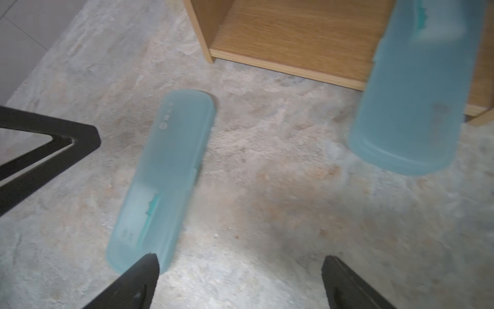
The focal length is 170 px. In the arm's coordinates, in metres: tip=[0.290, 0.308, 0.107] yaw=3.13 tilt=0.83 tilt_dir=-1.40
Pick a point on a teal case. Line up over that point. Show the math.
Teal case: pixel (146, 230)
Going straight down, the gripper lands at: (260, 244)
Offset right in the picture: about -0.138 m
Offset up in the picture: about 0.013 m
Picture right, in the arm's axes = (cos(yaw), sin(yaw)) = (cos(3.13), sin(3.13)) = (-1.000, 0.012)
Picture up, in the arm's axes = (-sin(yaw), cos(yaw)) = (-0.012, -1.000)
Move = offset right * picture right + offset up * picture up = -0.138 * (-1.000, 0.012) + 0.013 * (-0.012, -1.000) = (0.138, -0.015) m
New position = tip + move = (0.290, 0.308) + (0.138, -0.015) = (0.428, 0.293) m
Length of the move = sqrt(0.138^2 + (-0.015)^2) = 0.139 m
Lined up before moving (within 0.02 m)? 0.139 >= 0.02, so no
